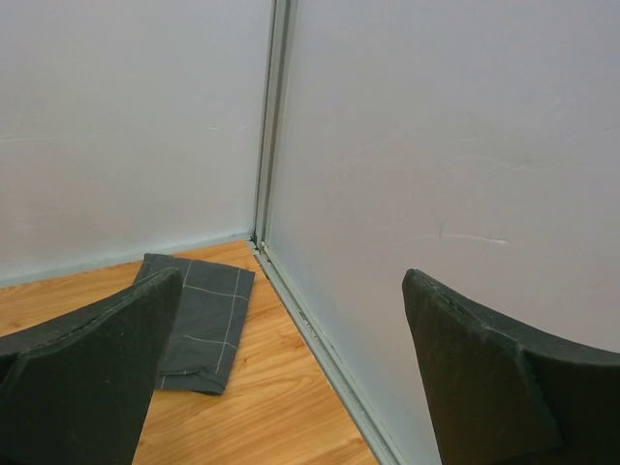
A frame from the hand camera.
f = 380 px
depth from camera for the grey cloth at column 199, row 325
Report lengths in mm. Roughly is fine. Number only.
576
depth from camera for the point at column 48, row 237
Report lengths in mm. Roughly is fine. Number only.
634
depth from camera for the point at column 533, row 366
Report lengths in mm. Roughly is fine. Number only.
66
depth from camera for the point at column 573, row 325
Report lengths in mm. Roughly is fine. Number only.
294
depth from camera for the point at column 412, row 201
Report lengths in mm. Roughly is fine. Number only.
429
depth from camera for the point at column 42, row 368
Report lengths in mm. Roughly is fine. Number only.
73
